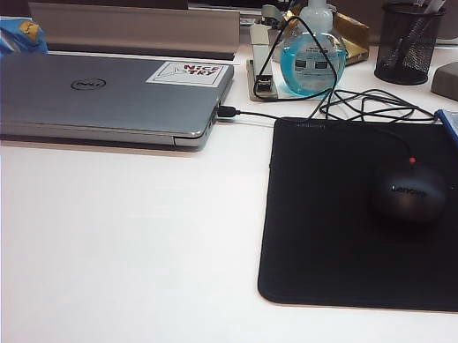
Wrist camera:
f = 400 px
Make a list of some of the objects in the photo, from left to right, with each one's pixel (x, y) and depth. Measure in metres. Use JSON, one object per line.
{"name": "blue plastic wrapper", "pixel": [17, 34], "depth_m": 0.591}
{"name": "gray Dell laptop", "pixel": [50, 98], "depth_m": 0.459}
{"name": "white paper", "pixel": [182, 73], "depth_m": 0.543}
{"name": "blue hand sanitizer bottle", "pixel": [305, 70], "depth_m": 0.531}
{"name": "black mesh pen holder", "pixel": [409, 34], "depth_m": 0.586}
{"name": "black computer mouse", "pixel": [410, 190], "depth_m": 0.321}

